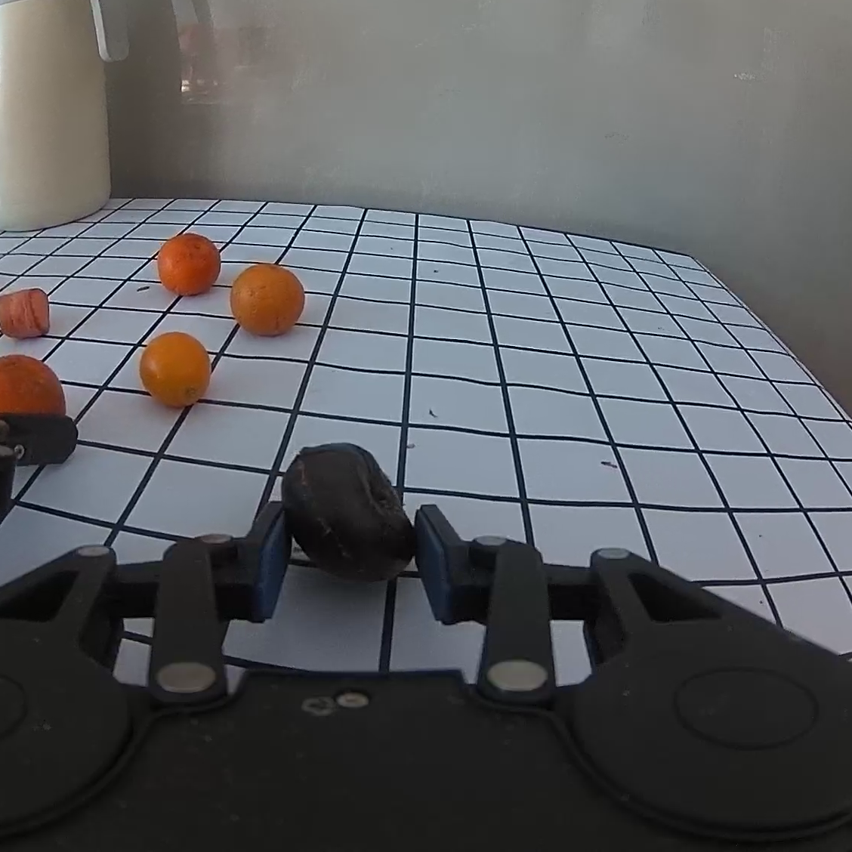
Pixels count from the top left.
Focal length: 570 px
To centre the cream thermos jug at pixel (54, 21) in a zoomed-in view, which direction should the image itself be dragged, left or right? Format: JSON
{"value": "right"}
Shove the dark fruit at pixel (344, 509) away from the orange at pixel (176, 365): does it go right or left in this picture? Format: JSON
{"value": "right"}
From the viewpoint of someone standing in front of the camera but facing toward the lens, on which side, right or left, does the dark fruit at pixel (344, 509) sit relative to the orange at pixel (176, 365)? Format: JSON
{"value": "left"}
Which side should I shove the cream thermos jug at pixel (54, 21) from, left or right, so it slides out of the frame across the closer side edge? Format: JSON
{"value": "right"}
Taking image rows numbered from the top, is the row of the cream thermos jug at pixel (54, 21) minus the row of the orange at pixel (176, 365) positive or negative? Format: JSON
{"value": "negative"}
